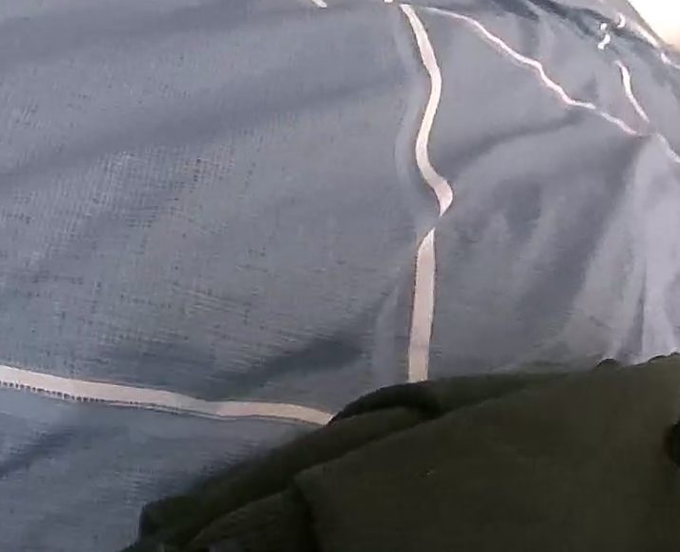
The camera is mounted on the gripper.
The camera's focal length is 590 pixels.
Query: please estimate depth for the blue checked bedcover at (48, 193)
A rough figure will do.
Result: 18 cm
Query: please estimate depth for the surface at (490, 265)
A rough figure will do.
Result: 26 cm
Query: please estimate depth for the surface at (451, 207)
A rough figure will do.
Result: 27 cm
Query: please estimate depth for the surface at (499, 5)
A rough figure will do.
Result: 47 cm
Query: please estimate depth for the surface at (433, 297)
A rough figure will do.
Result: 24 cm
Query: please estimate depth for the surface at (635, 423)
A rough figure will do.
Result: 17 cm
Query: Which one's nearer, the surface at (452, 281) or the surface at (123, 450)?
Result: The surface at (123, 450)
